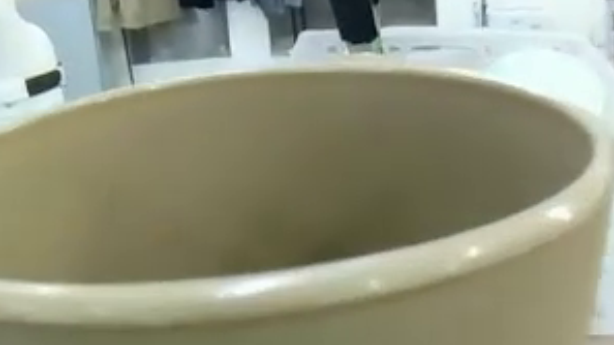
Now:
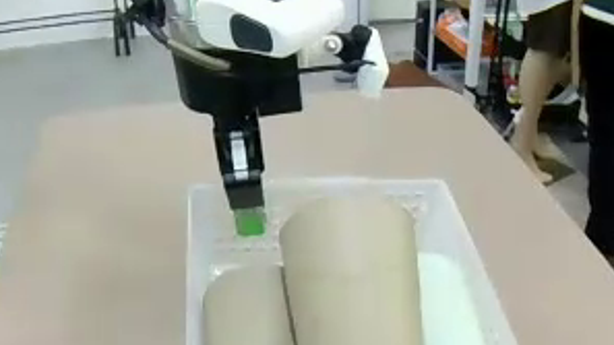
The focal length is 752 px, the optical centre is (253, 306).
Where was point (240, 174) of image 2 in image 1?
out of view
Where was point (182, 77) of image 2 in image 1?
out of view
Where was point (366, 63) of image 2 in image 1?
out of view
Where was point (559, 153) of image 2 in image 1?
out of view
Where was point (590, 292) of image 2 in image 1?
out of view
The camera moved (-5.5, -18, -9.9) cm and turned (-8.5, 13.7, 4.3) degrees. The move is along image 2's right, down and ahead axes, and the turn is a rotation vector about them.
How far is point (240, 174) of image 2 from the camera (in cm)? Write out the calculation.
Same point in image 1: out of view, so can't triangulate
Depth by eye ≈ 51.3 cm
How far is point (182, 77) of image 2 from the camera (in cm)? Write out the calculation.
Same point in image 1: out of view, so can't triangulate
Depth by eye ≈ 48.7 cm
